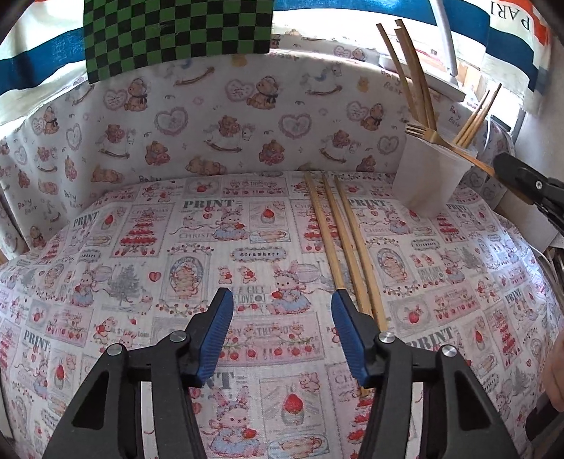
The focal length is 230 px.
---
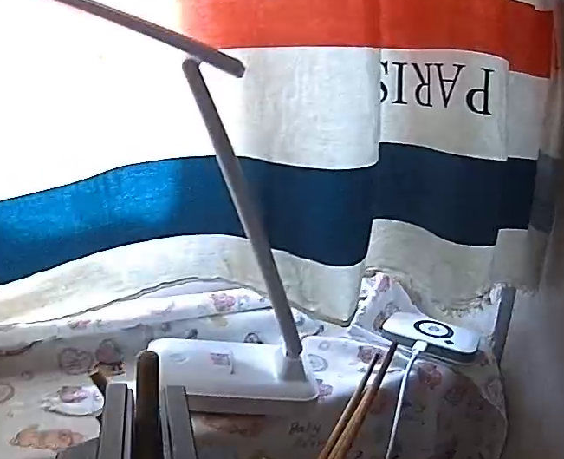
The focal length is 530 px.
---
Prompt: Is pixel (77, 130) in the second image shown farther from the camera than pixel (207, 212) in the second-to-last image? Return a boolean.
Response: true

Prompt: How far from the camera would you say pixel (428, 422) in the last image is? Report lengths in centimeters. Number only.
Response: 46.7

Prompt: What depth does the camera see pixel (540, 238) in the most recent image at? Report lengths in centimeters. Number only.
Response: 45.8

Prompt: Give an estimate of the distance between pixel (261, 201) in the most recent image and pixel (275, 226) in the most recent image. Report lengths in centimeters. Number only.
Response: 2.0

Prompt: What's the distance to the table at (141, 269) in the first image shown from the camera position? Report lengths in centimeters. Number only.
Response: 15.7

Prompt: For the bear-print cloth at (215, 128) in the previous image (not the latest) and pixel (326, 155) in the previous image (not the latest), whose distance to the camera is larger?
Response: pixel (326, 155) in the previous image (not the latest)

